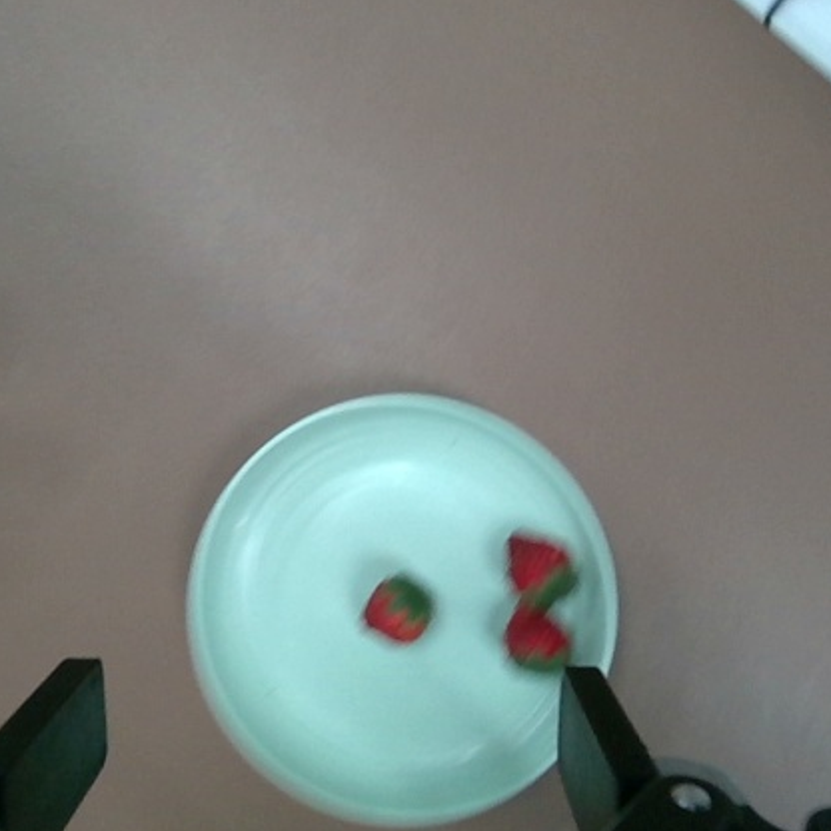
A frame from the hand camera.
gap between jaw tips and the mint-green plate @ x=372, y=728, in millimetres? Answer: about 235 millimetres
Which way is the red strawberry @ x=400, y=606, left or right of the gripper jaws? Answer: right
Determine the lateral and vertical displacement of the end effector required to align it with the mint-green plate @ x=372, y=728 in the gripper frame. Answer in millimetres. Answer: right: 5 millimetres; down: 110 millimetres
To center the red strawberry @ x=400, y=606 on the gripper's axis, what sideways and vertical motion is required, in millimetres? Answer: right: 19 millimetres; down: 42 millimetres
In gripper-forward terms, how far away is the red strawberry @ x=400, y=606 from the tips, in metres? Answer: about 0.188 metres
